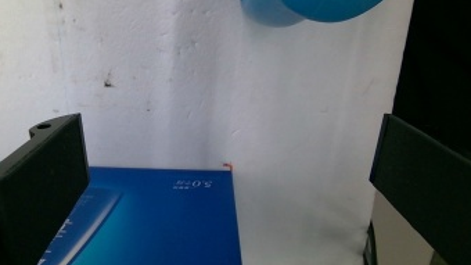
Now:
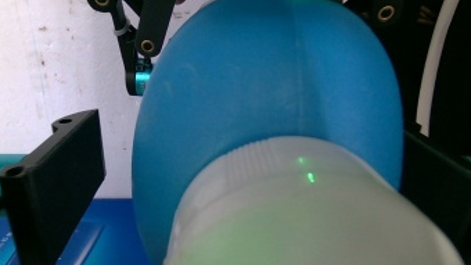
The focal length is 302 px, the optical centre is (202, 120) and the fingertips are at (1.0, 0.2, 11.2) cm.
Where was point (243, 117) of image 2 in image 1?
out of view
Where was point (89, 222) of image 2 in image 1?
[105, 189]
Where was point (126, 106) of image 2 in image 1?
[153, 58]
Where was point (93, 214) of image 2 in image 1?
[109, 182]
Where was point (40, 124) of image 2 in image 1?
[56, 78]
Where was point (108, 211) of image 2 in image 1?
[126, 180]
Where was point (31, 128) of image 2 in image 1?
[44, 83]
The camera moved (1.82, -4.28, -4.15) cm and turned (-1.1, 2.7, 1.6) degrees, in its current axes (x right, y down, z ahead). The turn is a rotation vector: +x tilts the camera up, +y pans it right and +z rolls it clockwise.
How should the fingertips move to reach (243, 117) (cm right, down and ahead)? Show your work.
In image 1: out of view, so can't triangulate
Estimated depth: about 6.3 cm
Right of the camera = (x - centre x) * depth / focal length = (243 - 202) * 6.3 / 302 = 0.9 cm
Down from the camera = (y - centre y) * depth / focal length = (117 - 120) * 6.3 / 302 = -0.1 cm
From the fingertips = (right, down, depth) - fingertips = (0.9, -0.1, 6.3) - (1.0, 0.2, 11.2) = (-0.1, -0.3, -4.9) cm
Between the fingers? maybe
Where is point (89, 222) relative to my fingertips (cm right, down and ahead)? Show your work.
In image 1: (105, 189)
Lens distortion: small
Corrected for the turn = (105, 189) rotated by (1.1, -2.7, -1.6) degrees = (91, 187)
Disparity in y = 187 - 222 = -35 px
Pixels from centre = 187 - 120 = 67 px
Depth = (focal length * move down - pixels from centre * move ahead) / disparity = (302 * (-4.28) - 67 * (-4.15)) / (-35) = (-1292.56 - (-278.05)) / (-35) = -1014.51 / (-35) = 29.0 cm
Right of the camera = (x - centre x) * depth / focal length = (89 - 202) * 29.0 / 302 = -10.9 cm
Down from the camera = (y - centre y) * depth / focal length = (222 - 120) * 29.0 / 302 = 9.8 cm
From the fingertips = (right, down, depth) - fingertips = (-10.9, 9.8, 29.0) - (1.0, 0.2, 11.2) = (-11.9, 9.6, 17.8) cm
Between the fingers? no
